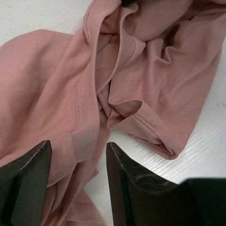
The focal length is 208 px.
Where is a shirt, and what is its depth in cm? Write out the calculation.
Position in the image: (37, 83)
Opposite edges: (21, 35), (181, 151)
Apparent size = sqrt((181 - 21)^2 + (151 - 35)^2) = 198 px
True size: about 20.1 cm
Distance = focal length * true size / apparent size = 208 * 20.1 / 198 = 21.1 cm
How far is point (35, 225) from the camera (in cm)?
10.9
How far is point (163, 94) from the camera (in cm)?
22.9
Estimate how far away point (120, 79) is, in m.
0.226
